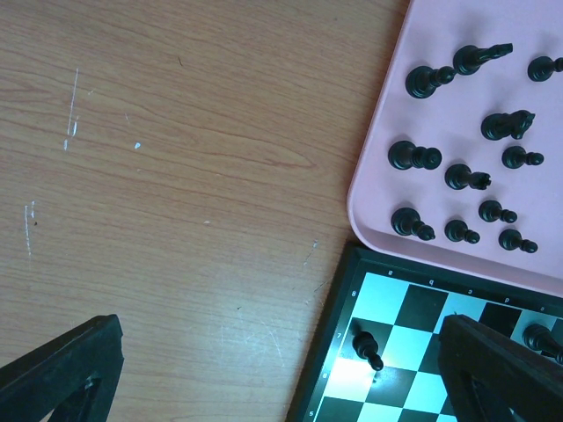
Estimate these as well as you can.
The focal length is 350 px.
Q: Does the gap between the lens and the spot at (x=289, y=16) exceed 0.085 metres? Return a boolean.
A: true
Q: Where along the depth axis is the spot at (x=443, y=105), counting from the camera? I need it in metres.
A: approx. 0.223 metres
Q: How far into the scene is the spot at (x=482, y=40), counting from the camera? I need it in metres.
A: approx. 0.217 metres
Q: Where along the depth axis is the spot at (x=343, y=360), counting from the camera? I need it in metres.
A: approx. 0.238 metres
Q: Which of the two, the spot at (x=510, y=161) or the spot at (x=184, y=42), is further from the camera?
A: the spot at (x=510, y=161)
